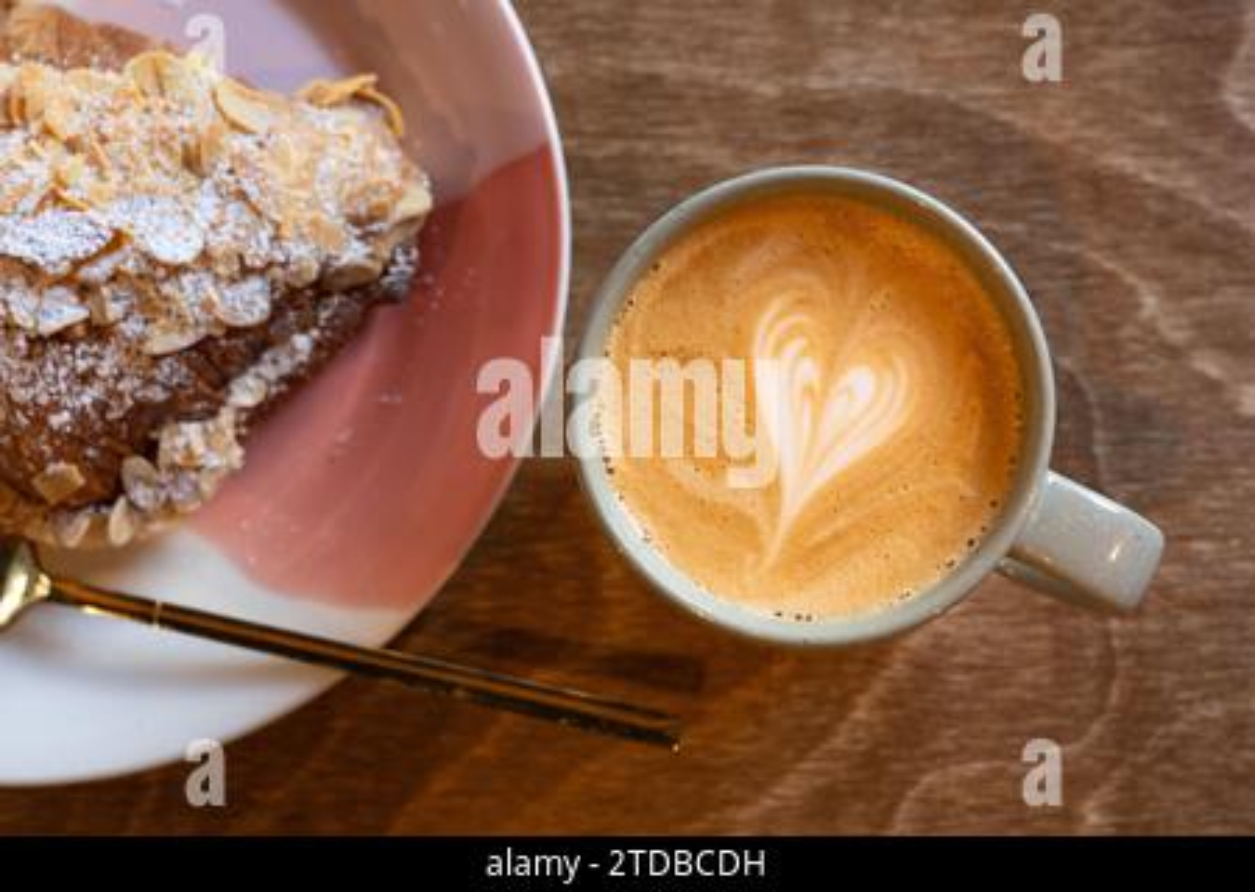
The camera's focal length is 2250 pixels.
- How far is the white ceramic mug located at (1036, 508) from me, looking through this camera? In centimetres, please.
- Approximately 42.0 cm.
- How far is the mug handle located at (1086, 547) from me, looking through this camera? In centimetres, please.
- Approximately 42.0 cm.
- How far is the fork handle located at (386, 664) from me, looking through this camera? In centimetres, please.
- Approximately 45.6 cm.
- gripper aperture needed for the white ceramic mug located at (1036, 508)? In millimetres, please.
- Approximately 81 mm.
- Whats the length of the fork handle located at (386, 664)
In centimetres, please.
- Approximately 13.2 cm.
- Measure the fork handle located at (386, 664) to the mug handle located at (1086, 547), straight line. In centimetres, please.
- Approximately 14.1 cm.
